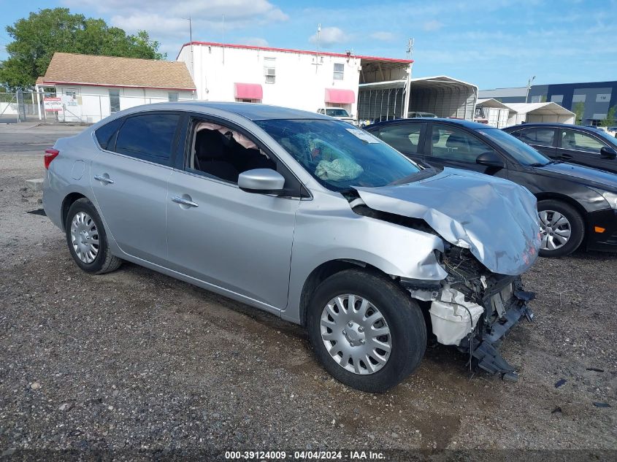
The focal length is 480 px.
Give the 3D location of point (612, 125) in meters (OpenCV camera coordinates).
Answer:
(42.67, -14.84, 67.12)

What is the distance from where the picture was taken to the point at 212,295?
443 cm

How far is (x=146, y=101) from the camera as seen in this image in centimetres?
3609

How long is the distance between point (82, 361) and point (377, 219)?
2.21 m

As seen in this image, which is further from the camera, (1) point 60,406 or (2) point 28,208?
(2) point 28,208

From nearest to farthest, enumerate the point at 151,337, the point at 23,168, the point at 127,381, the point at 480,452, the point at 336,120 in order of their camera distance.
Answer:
1. the point at 480,452
2. the point at 127,381
3. the point at 151,337
4. the point at 336,120
5. the point at 23,168

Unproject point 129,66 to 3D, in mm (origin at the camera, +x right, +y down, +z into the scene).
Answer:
(-14415, -13238, 38594)

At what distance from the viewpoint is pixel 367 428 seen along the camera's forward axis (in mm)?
2715

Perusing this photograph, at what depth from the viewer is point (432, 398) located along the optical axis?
3.02 m

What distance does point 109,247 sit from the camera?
176 inches

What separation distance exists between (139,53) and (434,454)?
65830 mm

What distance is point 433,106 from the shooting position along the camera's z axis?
1811 inches

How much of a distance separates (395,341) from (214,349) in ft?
4.58

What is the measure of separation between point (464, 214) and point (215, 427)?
194cm

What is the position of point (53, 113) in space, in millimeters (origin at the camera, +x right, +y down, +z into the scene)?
(-20417, -9419, 38375)

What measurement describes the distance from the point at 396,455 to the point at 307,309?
42.9 inches

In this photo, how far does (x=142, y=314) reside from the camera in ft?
13.2

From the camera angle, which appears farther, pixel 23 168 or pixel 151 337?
pixel 23 168

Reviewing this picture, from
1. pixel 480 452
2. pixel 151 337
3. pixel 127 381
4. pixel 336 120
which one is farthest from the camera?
pixel 336 120

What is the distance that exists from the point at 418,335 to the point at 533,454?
0.85m

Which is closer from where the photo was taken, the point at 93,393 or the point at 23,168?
the point at 93,393

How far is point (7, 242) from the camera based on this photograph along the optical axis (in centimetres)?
568

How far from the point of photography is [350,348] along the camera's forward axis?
303 centimetres
